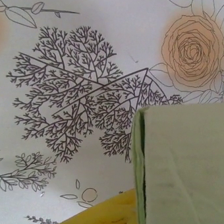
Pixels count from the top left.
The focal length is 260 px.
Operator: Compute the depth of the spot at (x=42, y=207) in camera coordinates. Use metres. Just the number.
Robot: 0.122
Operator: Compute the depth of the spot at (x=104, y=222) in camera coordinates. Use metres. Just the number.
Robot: 0.073
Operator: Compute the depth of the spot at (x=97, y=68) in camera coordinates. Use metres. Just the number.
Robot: 0.119
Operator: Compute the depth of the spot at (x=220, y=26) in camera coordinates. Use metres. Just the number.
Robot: 0.136
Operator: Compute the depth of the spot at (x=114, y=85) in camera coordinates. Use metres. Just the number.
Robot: 0.123
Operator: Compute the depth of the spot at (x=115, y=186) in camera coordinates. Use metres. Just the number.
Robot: 0.131
